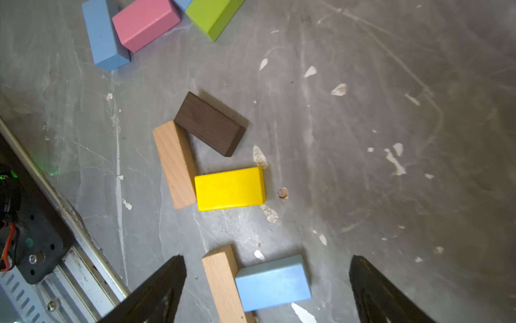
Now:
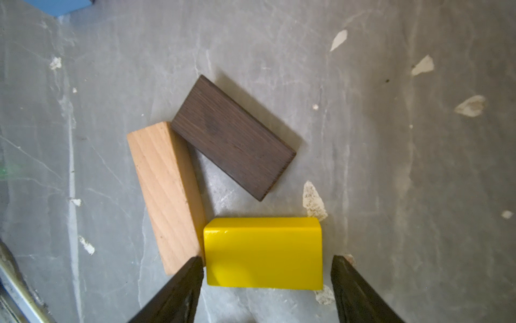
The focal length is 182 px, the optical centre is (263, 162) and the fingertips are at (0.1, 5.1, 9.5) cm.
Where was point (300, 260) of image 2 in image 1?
[249, 187]
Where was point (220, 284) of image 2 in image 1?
[205, 209]
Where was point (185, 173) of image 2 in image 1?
[184, 148]
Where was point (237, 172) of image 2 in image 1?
[211, 141]
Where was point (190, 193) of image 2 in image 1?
[187, 159]
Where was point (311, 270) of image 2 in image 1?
[255, 192]
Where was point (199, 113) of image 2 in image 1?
[189, 112]
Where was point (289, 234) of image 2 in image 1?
[241, 172]
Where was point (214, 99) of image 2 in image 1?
[196, 103]
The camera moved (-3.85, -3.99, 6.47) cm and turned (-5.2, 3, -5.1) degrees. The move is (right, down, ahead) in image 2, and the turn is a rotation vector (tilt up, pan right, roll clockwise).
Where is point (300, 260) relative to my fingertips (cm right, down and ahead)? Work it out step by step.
In image 1: (249, 187)
Lens distortion: small
Corrected for the turn = (249, 187) rotated by (5.2, -3, 5.1) degrees = (238, 169)
Disparity in y = 169 - 260 = -91 px
Pixels from centre = 169 - 162 = 7 px
Depth = (focal length × move down - pixels from centre × move ahead) / disparity = (182 × (-3.99) - 7 × 6.47) / (-91) = (-726.18 - 45.29) / (-91) = -771.47 / (-91) = 8.5 cm
Right of the camera ≈ 1.7 cm
Down from the camera ≈ 4.2 cm
Offset = (right, down, depth) - fingertips = (1.7, 4.2, 8.5) - (0.1, 5.1, 9.5) = (1.6, -0.9, -1.0) cm
Between the fingers? maybe
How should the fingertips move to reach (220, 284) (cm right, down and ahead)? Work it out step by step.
In image 1: (205, 209)
Lens distortion: small
Corrected for the turn = (205, 209) rotated by (5.2, -3, 5.1) degrees = (192, 187)
Disparity in y = 187 - 284 = -97 px
Pixels from centre = 187 - 162 = 25 px
Depth = (focal length × move down - pixels from centre × move ahead) / disparity = (182 × (-3.99) - 25 × 6.47) / (-97) = (-726.18 - 161.75) / (-97) = -887.93 / (-97) = 9.2 cm
Right of the camera ≈ -2.2 cm
Down from the camera ≈ 5.7 cm
Offset = (right, down, depth) - fingertips = (-2.2, 5.7, 9.2) - (0.1, 5.1, 9.5) = (-2.3, 0.6, -0.3) cm
Between the fingers? maybe
